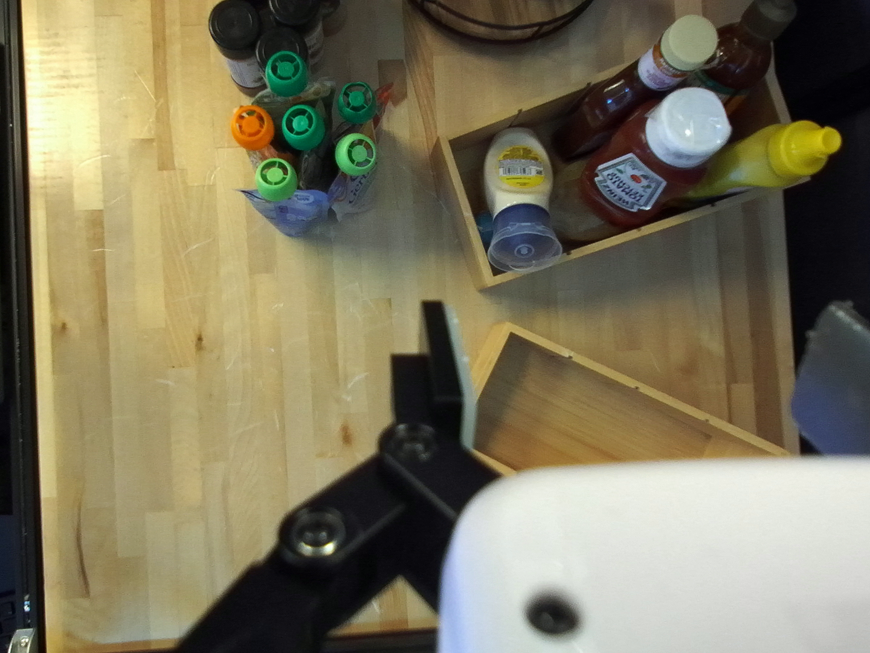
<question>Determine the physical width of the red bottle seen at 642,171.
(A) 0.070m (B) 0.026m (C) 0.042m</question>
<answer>A</answer>
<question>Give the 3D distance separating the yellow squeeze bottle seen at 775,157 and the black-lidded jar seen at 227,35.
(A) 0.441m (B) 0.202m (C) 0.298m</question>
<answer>A</answer>
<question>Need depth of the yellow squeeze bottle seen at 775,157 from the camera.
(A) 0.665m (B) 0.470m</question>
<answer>B</answer>
